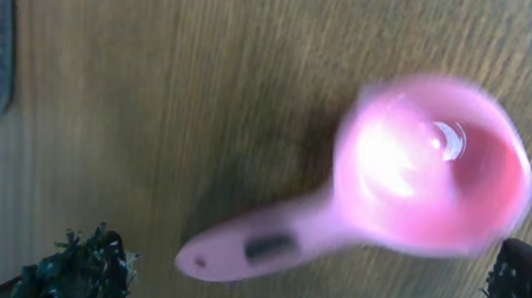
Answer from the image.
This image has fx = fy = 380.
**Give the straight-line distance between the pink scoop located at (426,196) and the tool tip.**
0.04 metres

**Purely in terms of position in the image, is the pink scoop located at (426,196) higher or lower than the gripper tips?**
higher

